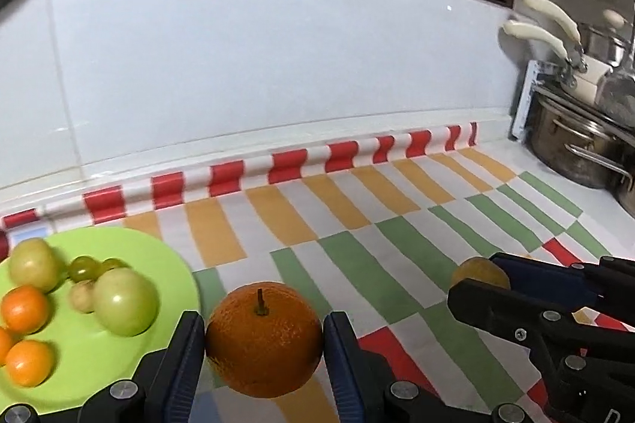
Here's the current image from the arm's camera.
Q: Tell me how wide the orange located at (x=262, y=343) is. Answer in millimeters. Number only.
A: 39
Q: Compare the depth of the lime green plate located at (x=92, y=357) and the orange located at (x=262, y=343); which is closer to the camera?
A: orange
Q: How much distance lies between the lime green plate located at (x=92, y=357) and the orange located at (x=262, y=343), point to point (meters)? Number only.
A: 0.186
